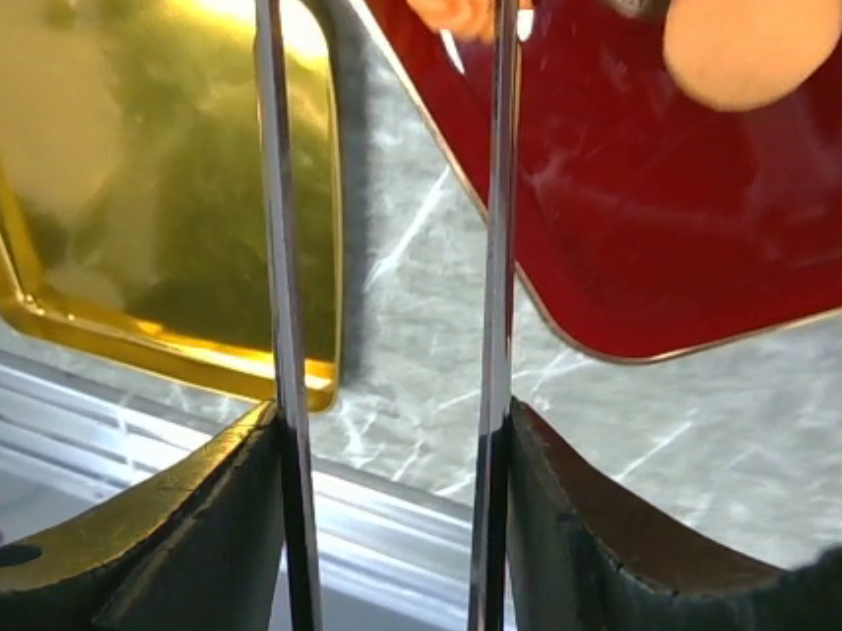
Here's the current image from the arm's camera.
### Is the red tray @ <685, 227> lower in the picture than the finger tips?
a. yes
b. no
b

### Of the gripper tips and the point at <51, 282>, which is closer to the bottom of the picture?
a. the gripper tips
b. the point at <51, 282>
a

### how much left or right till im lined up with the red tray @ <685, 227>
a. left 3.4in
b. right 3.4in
b

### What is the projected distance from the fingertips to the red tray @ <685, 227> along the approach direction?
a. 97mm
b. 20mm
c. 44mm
a

